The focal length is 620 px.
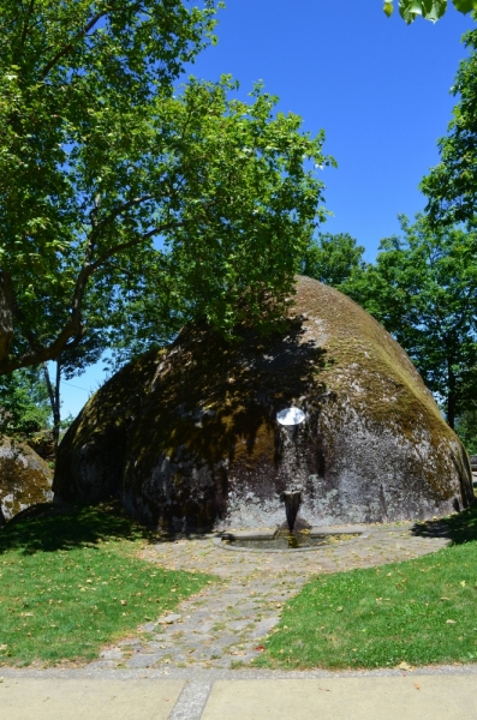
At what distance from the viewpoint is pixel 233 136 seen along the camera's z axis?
15.2 m

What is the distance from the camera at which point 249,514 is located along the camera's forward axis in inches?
590

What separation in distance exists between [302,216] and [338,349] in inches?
153

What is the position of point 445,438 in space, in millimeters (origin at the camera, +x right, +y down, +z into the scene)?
(5497, 2094, 16375)

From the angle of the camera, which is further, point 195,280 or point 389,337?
point 389,337

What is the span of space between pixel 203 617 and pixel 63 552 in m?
5.16

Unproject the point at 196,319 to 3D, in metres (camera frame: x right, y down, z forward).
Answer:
(-1.31, -1.25, 19.19)

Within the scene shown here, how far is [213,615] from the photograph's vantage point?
332 inches

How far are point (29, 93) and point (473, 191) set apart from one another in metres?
9.64

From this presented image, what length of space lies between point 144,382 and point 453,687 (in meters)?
17.5

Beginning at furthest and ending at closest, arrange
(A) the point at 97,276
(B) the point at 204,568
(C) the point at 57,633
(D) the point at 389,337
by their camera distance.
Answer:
1. (D) the point at 389,337
2. (A) the point at 97,276
3. (B) the point at 204,568
4. (C) the point at 57,633

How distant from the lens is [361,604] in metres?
7.50

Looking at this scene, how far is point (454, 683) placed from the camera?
17.1ft

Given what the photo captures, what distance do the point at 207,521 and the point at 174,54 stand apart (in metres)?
12.1

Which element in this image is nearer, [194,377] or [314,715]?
[314,715]

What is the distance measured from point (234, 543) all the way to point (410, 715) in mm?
9443

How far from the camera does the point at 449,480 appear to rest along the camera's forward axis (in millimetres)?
15555

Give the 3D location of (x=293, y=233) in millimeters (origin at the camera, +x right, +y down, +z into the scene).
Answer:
(1497, -3433, 16672)

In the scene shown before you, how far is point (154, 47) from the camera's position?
15875mm

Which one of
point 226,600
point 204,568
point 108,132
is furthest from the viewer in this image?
point 108,132

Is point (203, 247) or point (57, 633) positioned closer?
point (57, 633)

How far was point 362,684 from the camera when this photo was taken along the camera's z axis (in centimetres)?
530

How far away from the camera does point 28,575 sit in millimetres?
10422
